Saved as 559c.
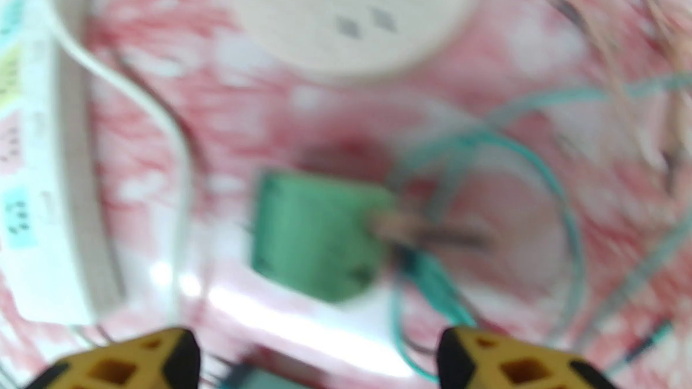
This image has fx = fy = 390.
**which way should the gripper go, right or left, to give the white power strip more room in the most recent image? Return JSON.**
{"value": "right"}

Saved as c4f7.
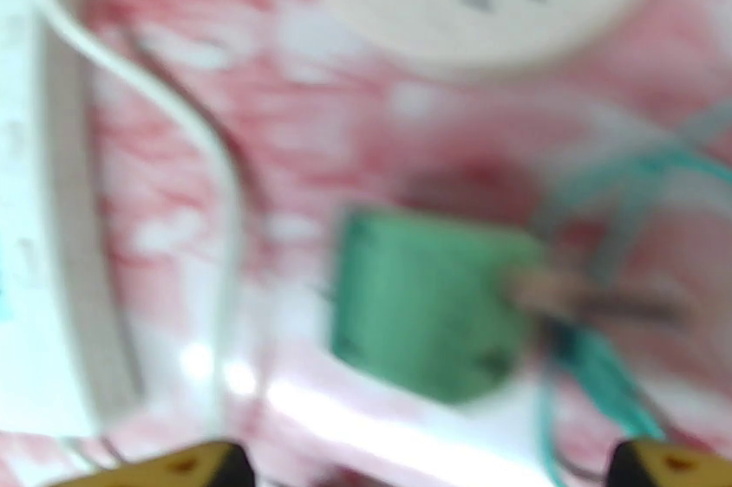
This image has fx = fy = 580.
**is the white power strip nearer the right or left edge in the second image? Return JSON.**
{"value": "left"}

